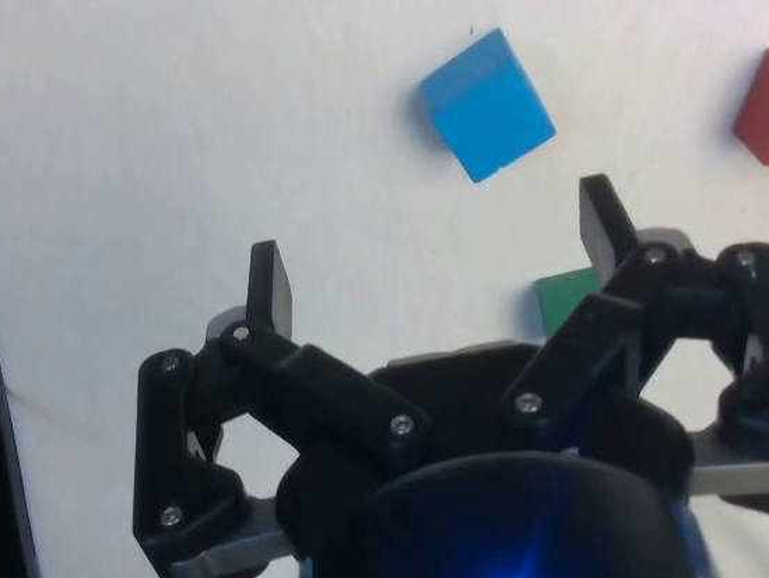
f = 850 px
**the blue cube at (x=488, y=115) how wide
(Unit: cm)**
The blue cube at (x=488, y=115): about 5.0 cm.

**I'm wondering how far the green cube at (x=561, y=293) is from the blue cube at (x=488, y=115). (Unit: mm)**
~151 mm

